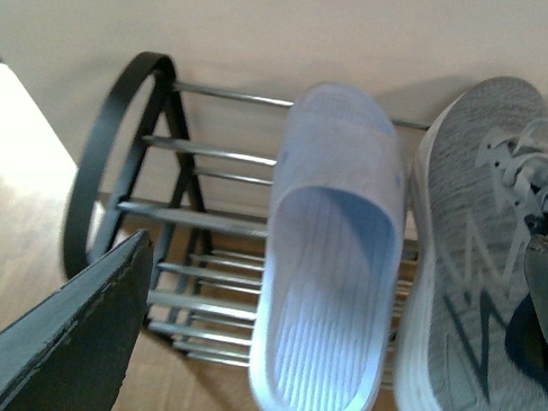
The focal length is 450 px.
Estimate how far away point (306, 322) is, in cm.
28.1
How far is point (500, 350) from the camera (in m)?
0.217
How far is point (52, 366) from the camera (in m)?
0.065
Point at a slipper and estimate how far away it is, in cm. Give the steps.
Pixel: (331, 242)
Edge pixels: (266, 243), (399, 260)
Size in pixels = sqrt((399 - 266)^2 + (260 - 243)^2) = 134 px
True size ≈ 8.8 cm
Distance from the camera = focal length * true size / size in pixels = 450 * 8.8 / 134 = 29.6 cm
